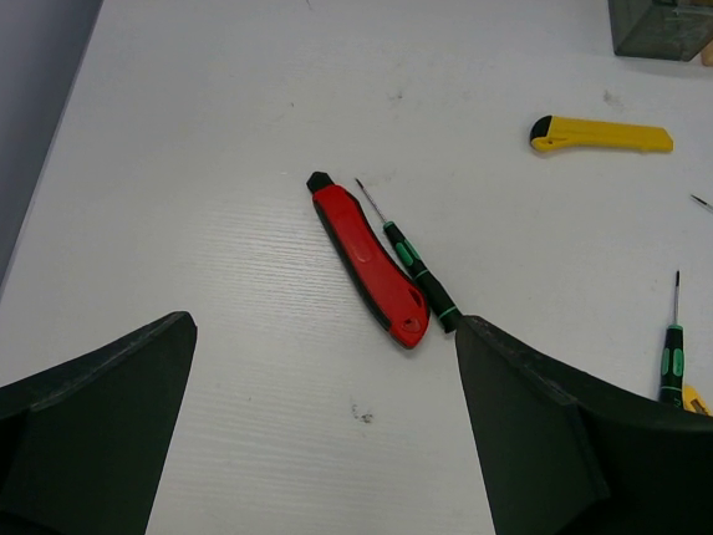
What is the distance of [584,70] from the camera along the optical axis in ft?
1.467

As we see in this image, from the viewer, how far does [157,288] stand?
363 millimetres

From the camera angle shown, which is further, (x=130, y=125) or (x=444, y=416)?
(x=130, y=125)

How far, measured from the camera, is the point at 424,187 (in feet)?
1.317

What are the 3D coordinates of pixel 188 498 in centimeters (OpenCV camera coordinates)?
(-11.3, 15.6, 32.1)

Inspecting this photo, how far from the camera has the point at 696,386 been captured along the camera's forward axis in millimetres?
363

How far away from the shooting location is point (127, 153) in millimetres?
397

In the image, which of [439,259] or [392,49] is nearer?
[439,259]

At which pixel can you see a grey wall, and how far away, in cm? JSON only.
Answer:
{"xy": [10, 112], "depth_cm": 40.6}

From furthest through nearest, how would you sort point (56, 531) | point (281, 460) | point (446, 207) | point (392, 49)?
point (392, 49)
point (446, 207)
point (281, 460)
point (56, 531)

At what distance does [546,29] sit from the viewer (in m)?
0.459

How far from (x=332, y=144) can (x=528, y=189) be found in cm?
16.7

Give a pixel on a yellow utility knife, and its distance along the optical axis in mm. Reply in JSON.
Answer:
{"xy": [602, 134], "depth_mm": 414}

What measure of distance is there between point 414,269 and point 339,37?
23.4 centimetres

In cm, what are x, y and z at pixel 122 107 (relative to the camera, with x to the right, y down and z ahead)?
(-20.1, -13.7, 41.0)

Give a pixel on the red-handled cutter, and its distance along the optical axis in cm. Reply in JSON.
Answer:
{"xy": [370, 261], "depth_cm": 35.2}

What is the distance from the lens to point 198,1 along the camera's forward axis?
0.448 m

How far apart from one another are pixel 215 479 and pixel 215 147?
0.845 feet

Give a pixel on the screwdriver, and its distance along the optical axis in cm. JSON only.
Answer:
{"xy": [416, 269], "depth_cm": 36.0}

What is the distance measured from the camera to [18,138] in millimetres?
412

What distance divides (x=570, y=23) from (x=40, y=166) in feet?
1.666
